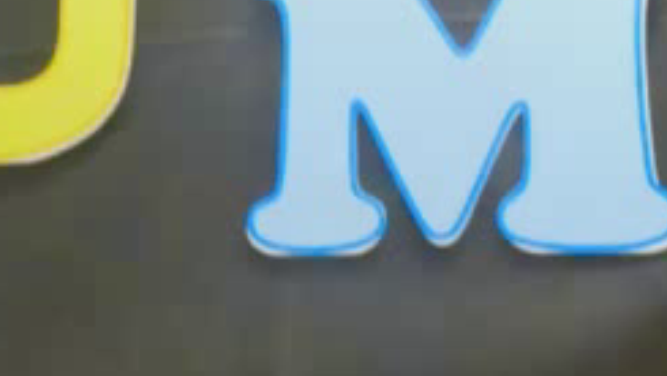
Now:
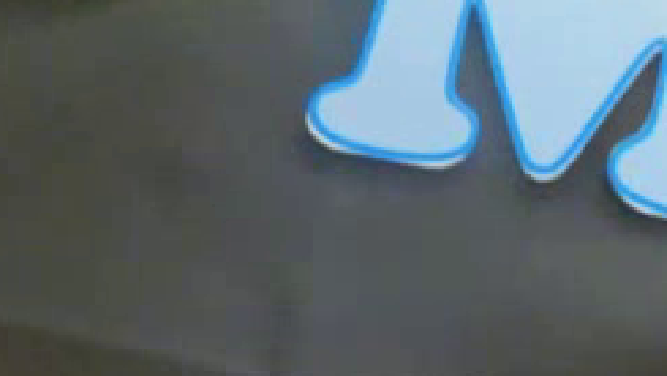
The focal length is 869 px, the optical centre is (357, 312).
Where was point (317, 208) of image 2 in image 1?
[273, 304]
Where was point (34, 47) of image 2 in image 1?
[18, 213]
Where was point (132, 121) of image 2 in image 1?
[107, 263]
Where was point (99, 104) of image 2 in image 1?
[79, 255]
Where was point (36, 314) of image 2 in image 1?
out of view
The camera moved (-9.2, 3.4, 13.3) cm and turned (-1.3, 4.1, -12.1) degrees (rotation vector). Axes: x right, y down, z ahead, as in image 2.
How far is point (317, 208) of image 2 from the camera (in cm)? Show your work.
Same point in image 1: (273, 304)
Lens distortion: too large to triangulate
Depth by eye ≈ 56.9 cm
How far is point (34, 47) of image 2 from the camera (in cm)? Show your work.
Same point in image 1: (18, 213)
Lens distortion: too large to triangulate
Depth by eye ≈ 53.5 cm
